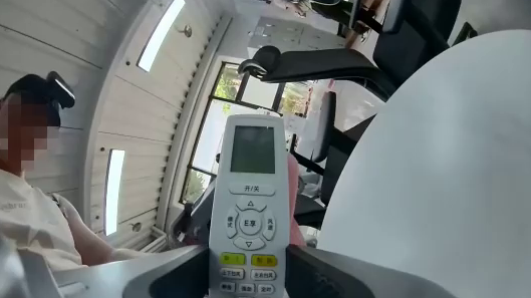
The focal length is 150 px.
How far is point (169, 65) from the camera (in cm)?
210.8
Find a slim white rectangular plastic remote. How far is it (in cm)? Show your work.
Location: (251, 209)
Edge pixels: (212, 212), (288, 221)
Size in the image = sqrt((288 - 212)^2 + (221 - 212)^2) = 77 px
Physical size: about 4.9 cm
Distance from the camera = focal length * physical size / size in the image = 150 * 4.9 / 77 = 9.5 cm
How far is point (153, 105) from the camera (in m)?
2.161
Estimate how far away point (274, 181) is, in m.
0.096
